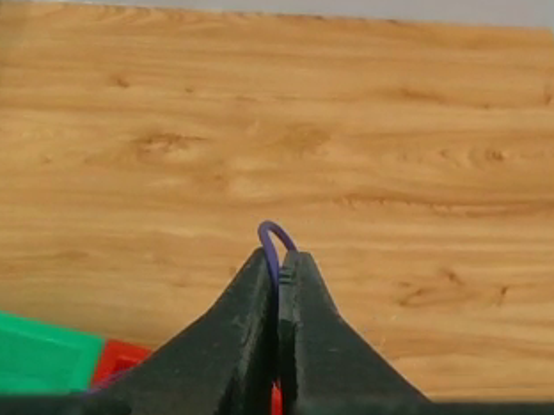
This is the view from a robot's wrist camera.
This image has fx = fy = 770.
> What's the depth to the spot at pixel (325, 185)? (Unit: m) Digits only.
0.597
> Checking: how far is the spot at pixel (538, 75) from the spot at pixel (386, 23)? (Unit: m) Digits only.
0.147
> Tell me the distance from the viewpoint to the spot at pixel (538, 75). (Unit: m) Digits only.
0.677
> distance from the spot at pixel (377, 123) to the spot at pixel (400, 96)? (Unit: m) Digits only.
0.038
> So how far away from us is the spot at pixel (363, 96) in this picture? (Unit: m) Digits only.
0.647
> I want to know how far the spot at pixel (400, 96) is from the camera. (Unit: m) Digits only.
0.651
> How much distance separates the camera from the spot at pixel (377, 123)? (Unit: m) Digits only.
0.633
